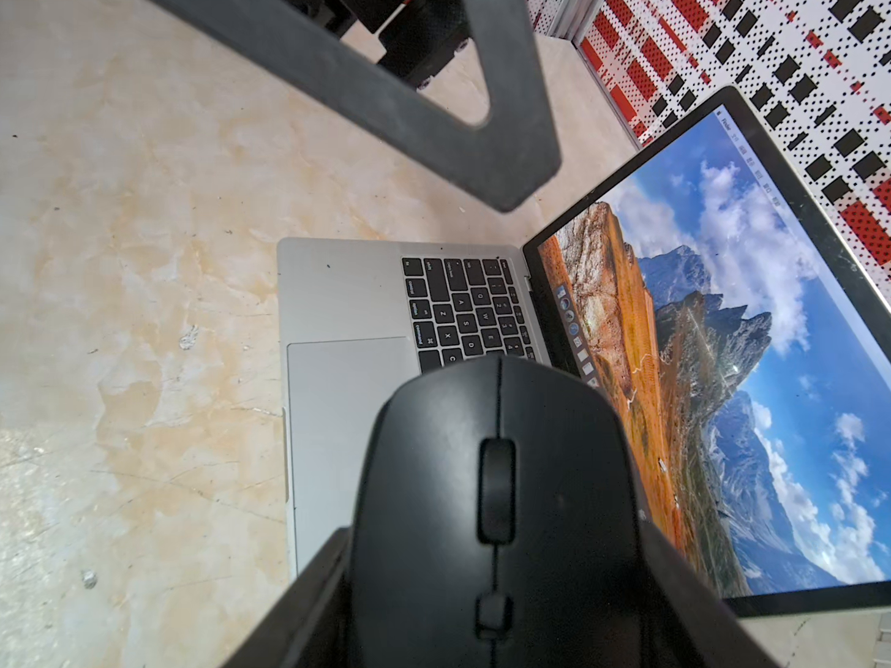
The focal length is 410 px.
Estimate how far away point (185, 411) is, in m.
0.245
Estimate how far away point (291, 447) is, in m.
0.254
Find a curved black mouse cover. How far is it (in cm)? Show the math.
Position in the image: (495, 547)
Opposite edges: (353, 525), (637, 525)
Size in the image = 637 − 353 = 284 px
Real size ≈ 5.2 cm
Depth = focal length × real size / size in the image = 410 × 5.2 / 284 = 7.5 cm
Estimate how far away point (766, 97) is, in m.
0.493
